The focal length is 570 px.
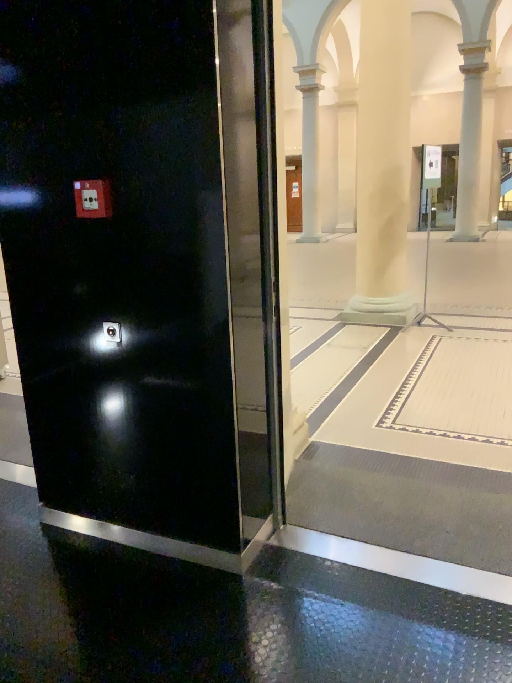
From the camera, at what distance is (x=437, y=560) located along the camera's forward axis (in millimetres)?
2273

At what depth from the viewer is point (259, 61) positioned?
2.04 m

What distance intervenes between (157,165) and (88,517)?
1.59m

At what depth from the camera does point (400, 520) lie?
8.38ft

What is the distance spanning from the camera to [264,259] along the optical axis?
2234 mm

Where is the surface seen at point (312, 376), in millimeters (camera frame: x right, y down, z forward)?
(463, 342, 4590)

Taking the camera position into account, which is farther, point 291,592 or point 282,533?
point 282,533

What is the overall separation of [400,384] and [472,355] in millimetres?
969

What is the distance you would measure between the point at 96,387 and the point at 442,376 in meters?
2.97

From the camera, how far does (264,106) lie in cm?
209

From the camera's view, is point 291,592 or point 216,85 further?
point 291,592

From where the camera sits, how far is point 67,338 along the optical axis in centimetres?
234

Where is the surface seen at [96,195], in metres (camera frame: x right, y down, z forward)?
(-0.58, -0.50, 2.06)

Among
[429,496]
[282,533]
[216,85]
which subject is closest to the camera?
[216,85]

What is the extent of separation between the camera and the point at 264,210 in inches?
85.8

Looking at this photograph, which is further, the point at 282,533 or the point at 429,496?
the point at 429,496

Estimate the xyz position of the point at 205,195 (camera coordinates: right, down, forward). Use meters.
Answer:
(-0.17, -0.47, 1.91)

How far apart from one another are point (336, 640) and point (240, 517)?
23.7 inches

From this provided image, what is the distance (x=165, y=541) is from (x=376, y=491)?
3.52 feet

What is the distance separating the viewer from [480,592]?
2088mm

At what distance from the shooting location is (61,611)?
6.91 feet

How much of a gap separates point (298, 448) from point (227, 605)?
130 centimetres

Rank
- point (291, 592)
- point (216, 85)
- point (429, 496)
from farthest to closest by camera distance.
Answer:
point (429, 496)
point (291, 592)
point (216, 85)
